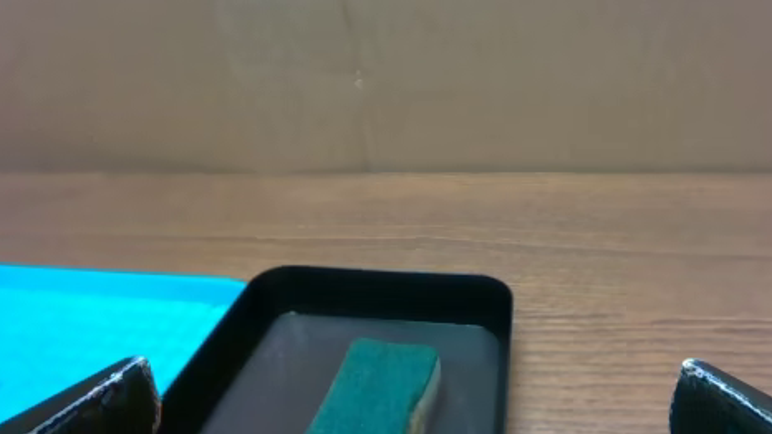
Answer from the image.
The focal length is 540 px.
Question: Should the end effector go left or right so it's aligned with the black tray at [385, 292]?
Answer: left

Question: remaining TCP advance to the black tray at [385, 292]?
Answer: 253 millimetres

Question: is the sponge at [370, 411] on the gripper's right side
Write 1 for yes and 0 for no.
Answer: 0

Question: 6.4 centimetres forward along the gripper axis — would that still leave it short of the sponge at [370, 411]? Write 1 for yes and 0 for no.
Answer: 1

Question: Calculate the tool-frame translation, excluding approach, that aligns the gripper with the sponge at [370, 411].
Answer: left by 22 millimetres; down by 154 millimetres

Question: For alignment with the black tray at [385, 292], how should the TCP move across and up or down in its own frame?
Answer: left by 20 millimetres; down by 159 millimetres

